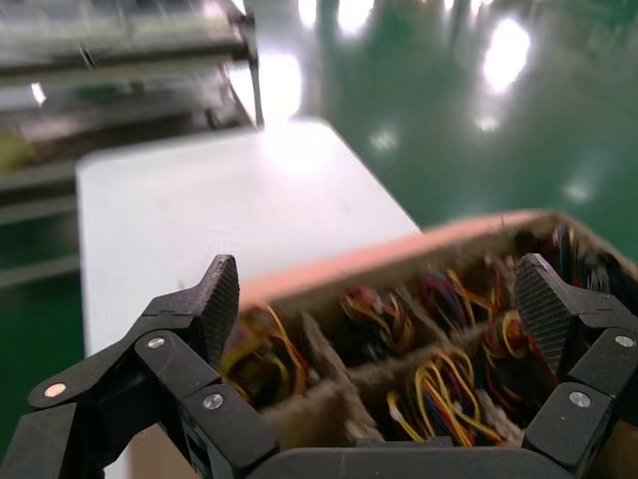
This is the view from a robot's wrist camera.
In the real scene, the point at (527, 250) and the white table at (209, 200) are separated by 53.4 centimetres, point to point.
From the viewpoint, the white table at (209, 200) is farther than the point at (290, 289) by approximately 40.5 centimetres.
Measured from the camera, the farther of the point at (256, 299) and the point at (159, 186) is the point at (159, 186).
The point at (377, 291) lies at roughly 38.4 centimetres from the camera.
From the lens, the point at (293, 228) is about 71.8 centimetres away.
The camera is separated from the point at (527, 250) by 42.1 centimetres.
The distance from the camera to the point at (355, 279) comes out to 37.6 centimetres.
